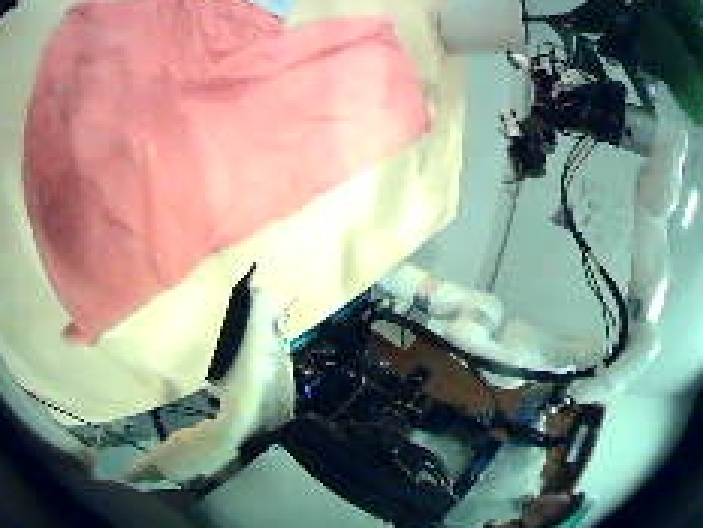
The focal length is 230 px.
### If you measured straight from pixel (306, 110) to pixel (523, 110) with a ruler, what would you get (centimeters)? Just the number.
106.6

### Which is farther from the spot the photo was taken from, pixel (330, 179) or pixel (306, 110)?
pixel (330, 179)

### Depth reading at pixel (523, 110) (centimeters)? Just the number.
69.9

